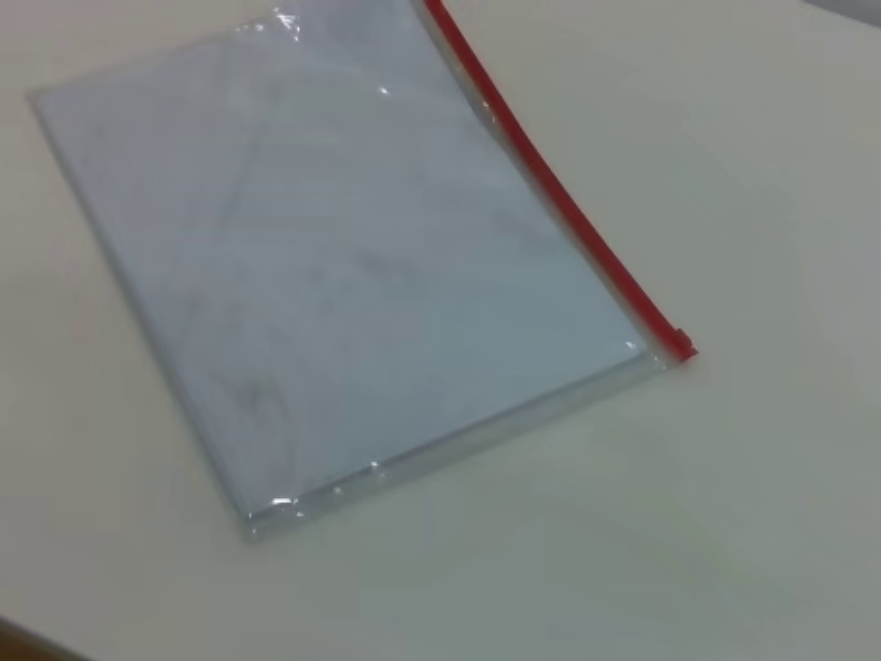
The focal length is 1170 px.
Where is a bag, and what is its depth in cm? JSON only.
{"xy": [354, 273], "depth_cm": 60.3}
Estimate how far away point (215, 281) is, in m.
0.593
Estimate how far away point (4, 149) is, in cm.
62.9
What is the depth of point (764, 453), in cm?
56.5
